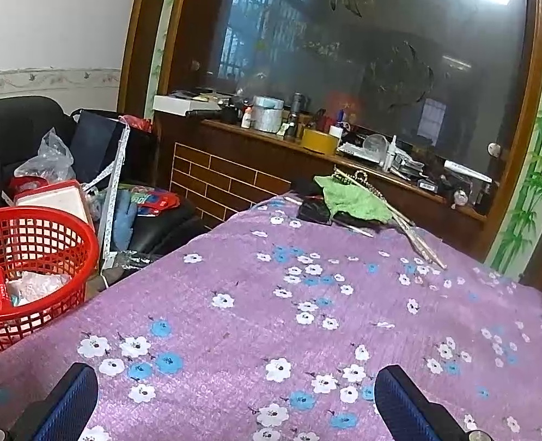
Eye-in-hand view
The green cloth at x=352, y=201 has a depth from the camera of 654 mm.
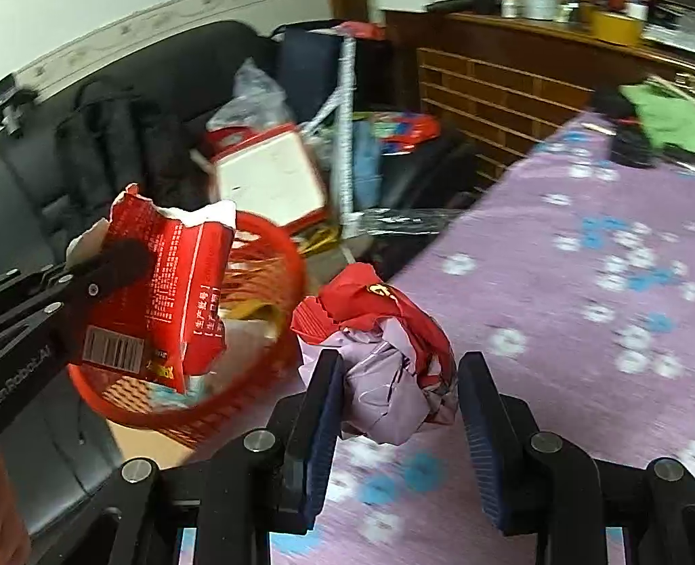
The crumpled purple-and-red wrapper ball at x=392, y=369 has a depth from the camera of 114 mm.
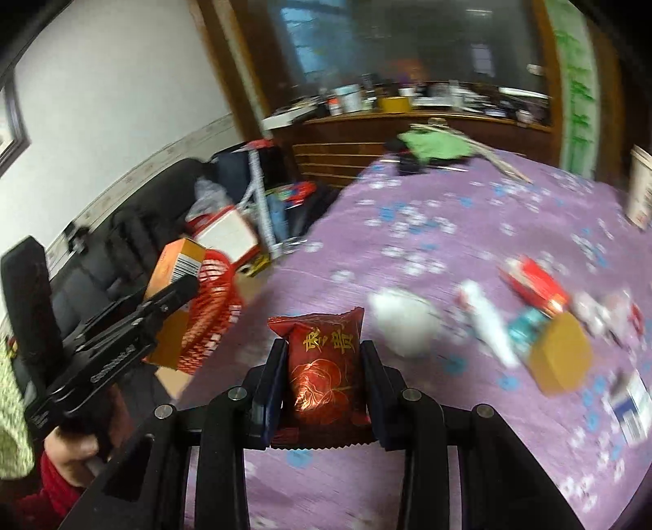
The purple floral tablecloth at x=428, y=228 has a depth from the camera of 341 mm.
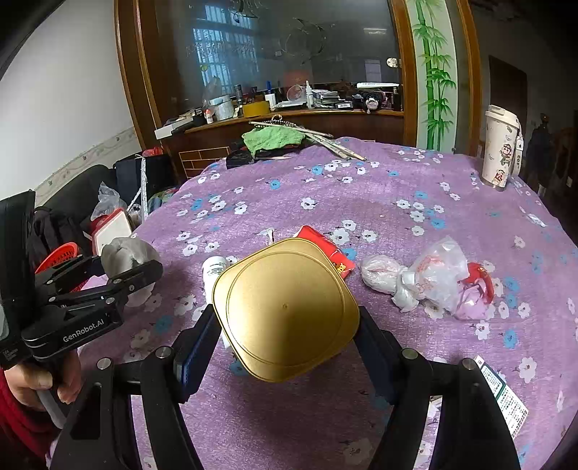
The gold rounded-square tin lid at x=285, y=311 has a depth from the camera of 98 mm.
